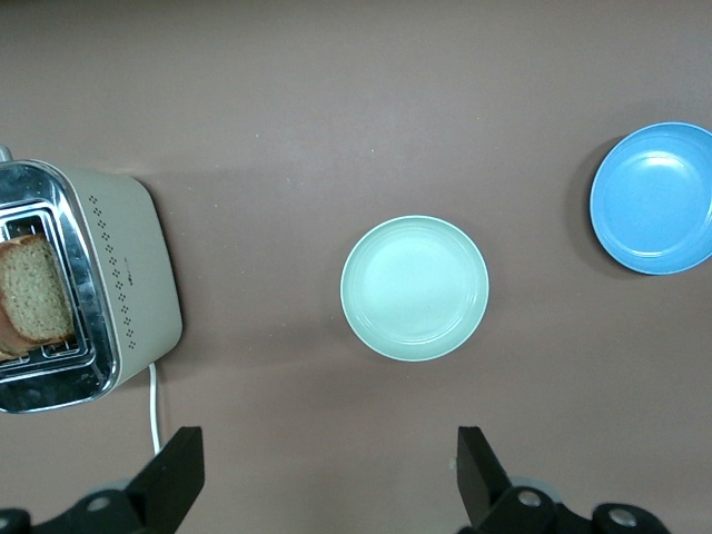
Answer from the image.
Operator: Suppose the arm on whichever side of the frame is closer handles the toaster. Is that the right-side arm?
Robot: no
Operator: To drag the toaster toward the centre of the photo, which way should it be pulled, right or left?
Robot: right
